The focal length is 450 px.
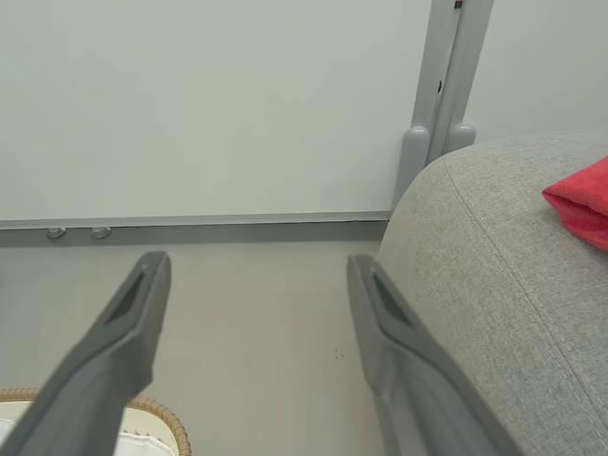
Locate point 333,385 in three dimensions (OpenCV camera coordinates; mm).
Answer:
(39, 212, 606)

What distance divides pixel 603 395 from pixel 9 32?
0.742 m

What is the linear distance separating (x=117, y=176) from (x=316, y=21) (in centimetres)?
39.7

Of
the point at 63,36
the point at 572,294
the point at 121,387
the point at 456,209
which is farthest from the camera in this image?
the point at 63,36

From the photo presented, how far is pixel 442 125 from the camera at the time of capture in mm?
717

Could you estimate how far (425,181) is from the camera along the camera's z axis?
17.79 inches

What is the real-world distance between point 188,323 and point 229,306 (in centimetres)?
7.2

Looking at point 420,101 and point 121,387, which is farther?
point 420,101

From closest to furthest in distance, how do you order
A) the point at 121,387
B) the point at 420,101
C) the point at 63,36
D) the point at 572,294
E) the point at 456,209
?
the point at 121,387 → the point at 572,294 → the point at 456,209 → the point at 63,36 → the point at 420,101

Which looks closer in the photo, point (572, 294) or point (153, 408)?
point (572, 294)

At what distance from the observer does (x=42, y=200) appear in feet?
2.396

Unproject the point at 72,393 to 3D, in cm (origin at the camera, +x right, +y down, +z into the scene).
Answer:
(-3.8, 2.7, 6.8)

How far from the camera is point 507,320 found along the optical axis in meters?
0.300

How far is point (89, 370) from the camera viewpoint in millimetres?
72

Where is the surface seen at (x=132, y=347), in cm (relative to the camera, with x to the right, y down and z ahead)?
(-3.2, 2.3, 8.0)

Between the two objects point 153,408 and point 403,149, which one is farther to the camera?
point 403,149

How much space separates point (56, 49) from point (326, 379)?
0.599 meters

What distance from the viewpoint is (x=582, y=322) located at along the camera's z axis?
27.3cm

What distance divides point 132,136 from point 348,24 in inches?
14.22

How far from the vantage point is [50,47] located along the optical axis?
1.914 ft

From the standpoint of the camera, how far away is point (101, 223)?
0.769m

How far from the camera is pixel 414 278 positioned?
0.404m

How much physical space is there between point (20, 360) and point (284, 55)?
0.590 m
